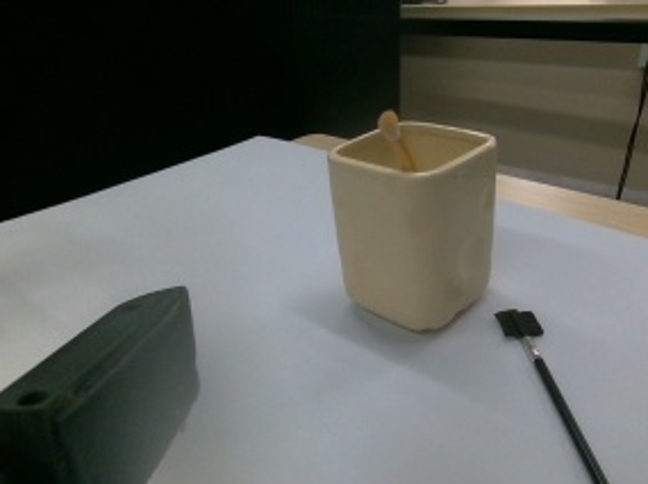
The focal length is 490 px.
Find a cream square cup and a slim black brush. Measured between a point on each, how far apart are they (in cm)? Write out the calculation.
Cream square cup: at (417, 223), depth ≈ 27.0 cm
Slim black brush: at (567, 421), depth ≈ 24.8 cm
Offset in the image plane ≈ 12.6 cm
Depth offset = 27.0 − 24.8 = 2.2 cm
Distance = √(offset in the image plane² + depth offset²) = √(12.6² + 2.2²) = 12.8 cm
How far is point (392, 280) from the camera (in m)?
0.302
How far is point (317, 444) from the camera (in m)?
0.253
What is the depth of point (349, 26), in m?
1.282
